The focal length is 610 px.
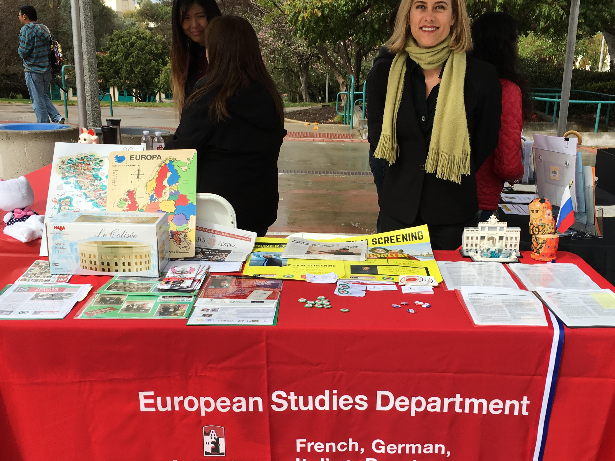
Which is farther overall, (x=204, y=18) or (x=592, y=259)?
(x=204, y=18)

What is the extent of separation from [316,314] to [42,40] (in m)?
8.16

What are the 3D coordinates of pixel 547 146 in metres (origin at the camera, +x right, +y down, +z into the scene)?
(1.13, -0.39, 2.84)

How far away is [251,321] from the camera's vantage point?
1790 mm

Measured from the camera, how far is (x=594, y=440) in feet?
5.86

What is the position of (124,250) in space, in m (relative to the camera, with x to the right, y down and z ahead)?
(-0.62, 0.07, 2.12)

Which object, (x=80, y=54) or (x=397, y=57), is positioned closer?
(x=397, y=57)

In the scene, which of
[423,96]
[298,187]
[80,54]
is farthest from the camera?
[298,187]

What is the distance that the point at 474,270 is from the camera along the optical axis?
7.36 feet

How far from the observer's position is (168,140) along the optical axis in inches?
145

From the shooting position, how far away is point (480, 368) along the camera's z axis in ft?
5.73

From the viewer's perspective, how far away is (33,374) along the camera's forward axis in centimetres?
181

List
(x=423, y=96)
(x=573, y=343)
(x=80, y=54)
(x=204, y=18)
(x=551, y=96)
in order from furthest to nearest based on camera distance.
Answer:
(x=551, y=96) > (x=80, y=54) > (x=204, y=18) > (x=423, y=96) > (x=573, y=343)

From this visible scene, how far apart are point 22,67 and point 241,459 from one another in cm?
2876

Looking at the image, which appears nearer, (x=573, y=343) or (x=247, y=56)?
(x=573, y=343)

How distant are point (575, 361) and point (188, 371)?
3.70ft

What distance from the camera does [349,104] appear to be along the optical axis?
1452cm

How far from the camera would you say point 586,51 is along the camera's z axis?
126 ft

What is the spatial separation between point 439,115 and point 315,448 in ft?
4.80

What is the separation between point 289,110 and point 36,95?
32.5ft

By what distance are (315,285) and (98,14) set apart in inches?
1588

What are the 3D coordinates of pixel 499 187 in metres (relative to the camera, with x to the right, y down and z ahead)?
(0.95, -0.21, 3.01)

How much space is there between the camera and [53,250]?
2137 millimetres
